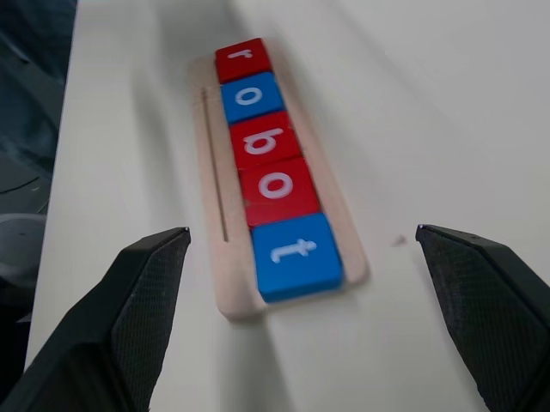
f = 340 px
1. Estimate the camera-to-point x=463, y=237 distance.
approximately 84 mm
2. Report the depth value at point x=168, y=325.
approximately 84 mm
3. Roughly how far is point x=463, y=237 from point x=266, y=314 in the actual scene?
approximately 81 mm
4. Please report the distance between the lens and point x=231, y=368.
approximately 129 mm
